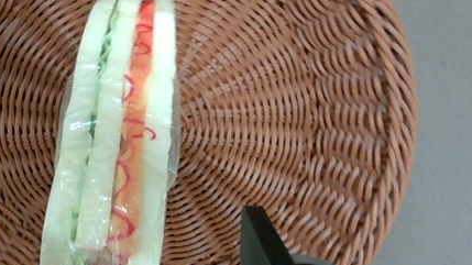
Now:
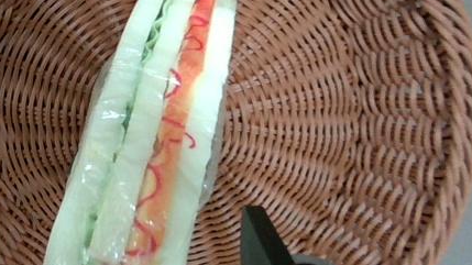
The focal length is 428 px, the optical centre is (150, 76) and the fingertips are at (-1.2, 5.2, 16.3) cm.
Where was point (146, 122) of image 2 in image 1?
[109, 125]
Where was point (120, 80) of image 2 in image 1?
[81, 94]
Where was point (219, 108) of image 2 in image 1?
[173, 100]
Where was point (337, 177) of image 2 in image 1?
[306, 142]
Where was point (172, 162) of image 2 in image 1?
[136, 154]
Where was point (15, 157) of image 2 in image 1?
[14, 184]
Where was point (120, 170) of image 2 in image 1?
[90, 170]
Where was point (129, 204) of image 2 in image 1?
[102, 197]
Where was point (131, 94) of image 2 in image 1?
[92, 104]
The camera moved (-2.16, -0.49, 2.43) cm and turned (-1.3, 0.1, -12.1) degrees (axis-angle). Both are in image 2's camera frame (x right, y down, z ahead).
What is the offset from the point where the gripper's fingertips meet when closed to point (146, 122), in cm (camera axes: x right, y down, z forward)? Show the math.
Match in image 1: (109, 125)
Lens distortion: small
Corrected for the turn = (109, 125) rotated by (1.3, -0.1, 12.1) degrees = (100, 106)
Parallax in x = 100 - 146 = -46 px
Pixels from centre = 100 - 150 = -50 px
Depth = (focal length * move right - pixels from centre * move ahead) / parallax = (428 * (-2.16) - (-50) * 2.43) / (-46) = (-924.48 - (-121.5)) / (-46) = -802.98 / (-46) = 17.5 cm
Right of the camera = (x - centre x) * depth / focal length = (146 - 150) * 17.5 / 428 = -0.2 cm
Down from the camera = (y - centre y) * depth / focal length = (122 - 76) * 17.5 / 428 = 1.9 cm
From the fingertips = (right, down, depth) - fingertips = (-0.2, 1.9, 17.5) - (-1.2, 5.2, 16.3) = (1.0, -3.3, 1.2) cm
Between the fingers? no
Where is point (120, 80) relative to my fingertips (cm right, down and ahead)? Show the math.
Match in image 1: (81, 94)
Lens distortion: small
Corrected for the turn = (81, 94) rotated by (1.3, -0.1, 12.1) degrees = (79, 69)
Parallax in x = 79 - 120 = -41 px
Pixels from centre = 79 - 150 = -71 px
Depth = (focal length * move right - pixels from centre * move ahead) / parallax = (428 * (-2.16) - (-71) * 2.43) / (-41) = (-924.48 - (-172.53)) / (-41) = -751.95 / (-41) = 18.3 cm
Right of the camera = (x - centre x) * depth / focal length = (120 - 150) * 18.3 / 428 = -1.3 cm
Down from the camera = (y - centre y) * depth / focal length = (80 - 76) * 18.3 / 428 = 0.2 cm
From the fingertips = (right, down, depth) - fingertips = (-1.3, 0.2, 18.3) - (-1.2, 5.2, 16.3) = (-0.1, -5.0, 2.0) cm
Between the fingers? no
